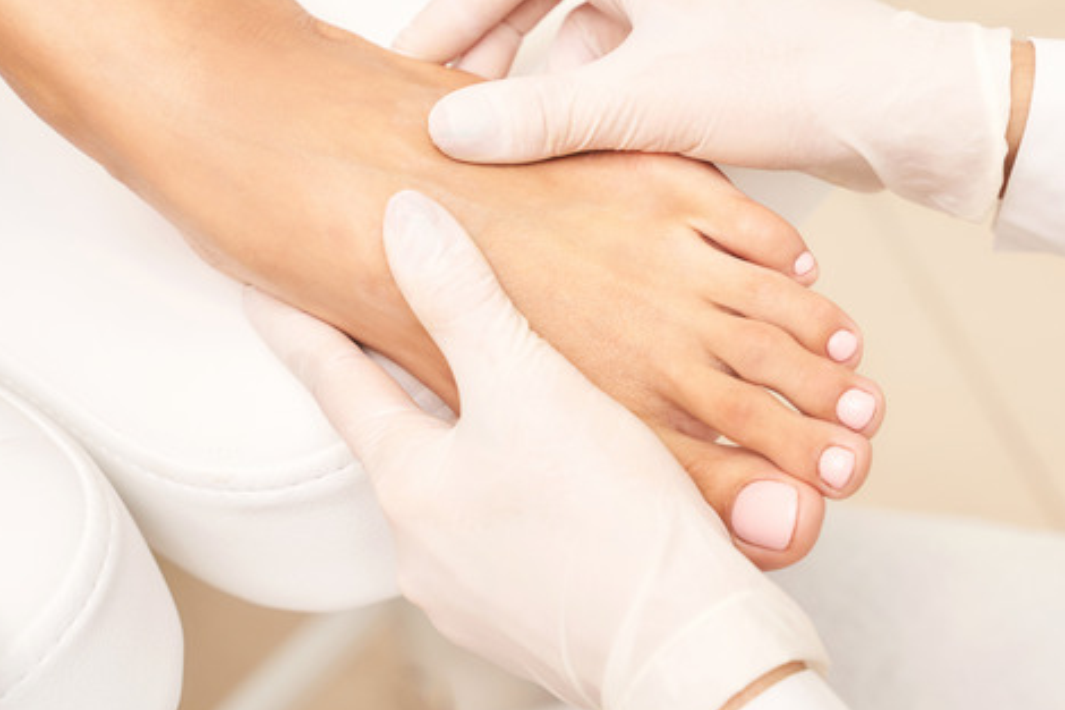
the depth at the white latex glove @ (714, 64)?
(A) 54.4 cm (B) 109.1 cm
A
